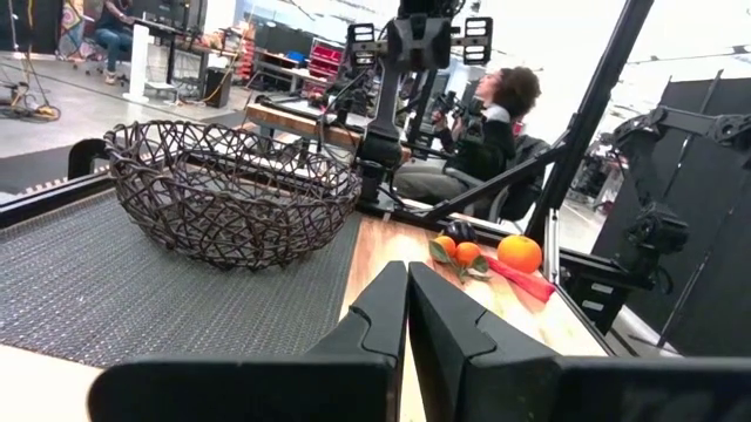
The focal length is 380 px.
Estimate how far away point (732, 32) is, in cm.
366.0
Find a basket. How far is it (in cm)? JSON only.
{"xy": [243, 211], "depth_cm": 37.8}
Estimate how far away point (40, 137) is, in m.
2.803
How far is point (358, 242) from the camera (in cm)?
61.4
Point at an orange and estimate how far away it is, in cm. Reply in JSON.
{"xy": [520, 252], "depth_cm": 66.4}
